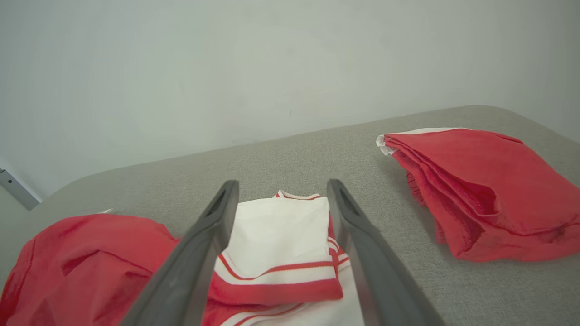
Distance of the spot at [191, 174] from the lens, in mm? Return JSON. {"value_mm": 384}
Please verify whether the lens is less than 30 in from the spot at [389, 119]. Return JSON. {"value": true}
